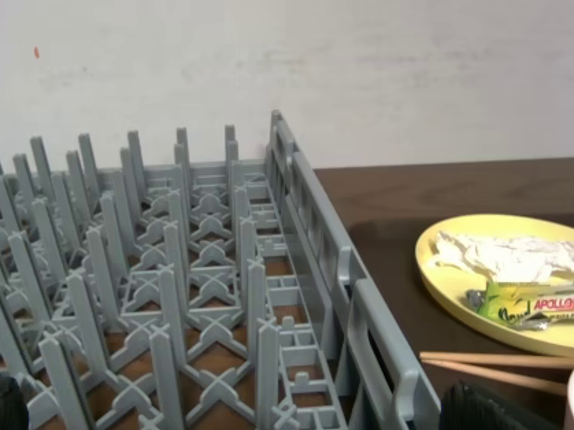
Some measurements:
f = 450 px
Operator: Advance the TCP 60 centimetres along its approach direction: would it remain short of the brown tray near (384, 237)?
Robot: no
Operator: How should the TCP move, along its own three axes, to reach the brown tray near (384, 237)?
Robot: right: 15.6 centimetres; down: 11.5 centimetres; forward: 33.5 centimetres
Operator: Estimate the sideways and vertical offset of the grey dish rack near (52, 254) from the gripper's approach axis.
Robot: left: 15.2 centimetres; down: 10.2 centimetres
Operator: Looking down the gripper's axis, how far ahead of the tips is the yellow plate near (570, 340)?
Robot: 18.5 centimetres
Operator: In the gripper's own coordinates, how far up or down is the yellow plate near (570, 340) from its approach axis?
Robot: down: 12.7 centimetres
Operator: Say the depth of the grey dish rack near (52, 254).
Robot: 38.4 centimetres
